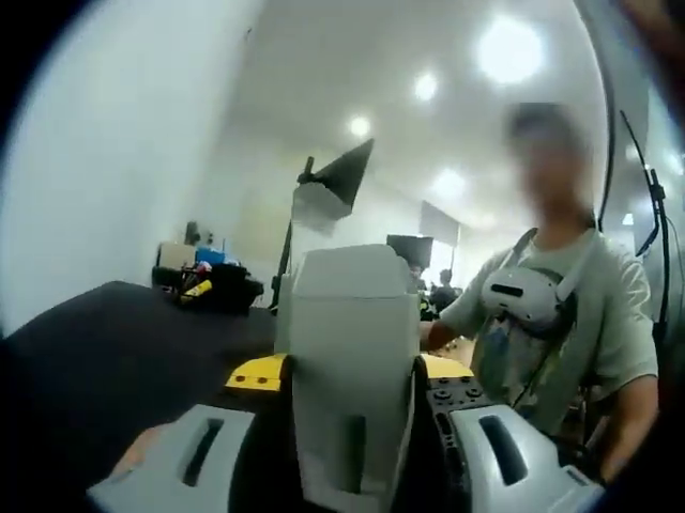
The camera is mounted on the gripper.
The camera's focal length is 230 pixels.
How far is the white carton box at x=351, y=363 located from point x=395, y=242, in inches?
Somewhere around 105.5 inches.

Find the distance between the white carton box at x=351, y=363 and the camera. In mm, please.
Roughly 92 millimetres from the viewpoint.

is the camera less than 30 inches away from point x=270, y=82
No

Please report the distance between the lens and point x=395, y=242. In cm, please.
Estimated at 269.4 centimetres.

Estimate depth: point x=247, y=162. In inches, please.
Around 83.6 inches.

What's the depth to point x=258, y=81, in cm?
Close to 148.0 centimetres.

